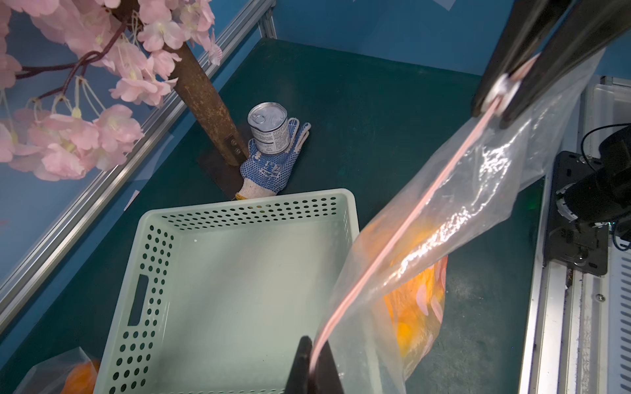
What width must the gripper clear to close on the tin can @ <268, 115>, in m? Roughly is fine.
0.07 m

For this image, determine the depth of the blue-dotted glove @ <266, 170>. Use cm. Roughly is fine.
43 cm

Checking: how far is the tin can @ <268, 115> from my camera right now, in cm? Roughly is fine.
41 cm

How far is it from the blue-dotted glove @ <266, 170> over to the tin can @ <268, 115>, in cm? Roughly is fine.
9 cm

